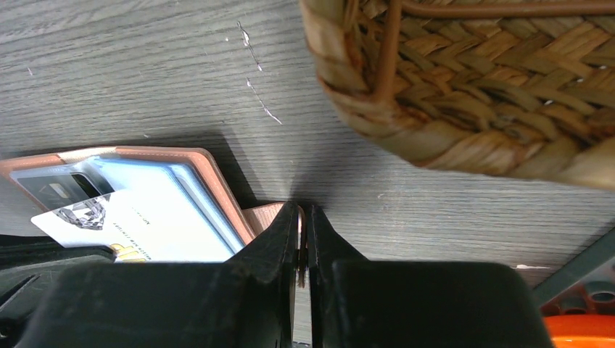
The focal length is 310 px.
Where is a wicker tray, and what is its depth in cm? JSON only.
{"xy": [475, 88], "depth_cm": 5.4}
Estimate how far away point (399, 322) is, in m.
0.03
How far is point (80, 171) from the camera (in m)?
0.16
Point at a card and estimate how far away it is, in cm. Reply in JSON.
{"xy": [131, 221], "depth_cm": 17.7}
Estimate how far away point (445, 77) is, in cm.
6.0
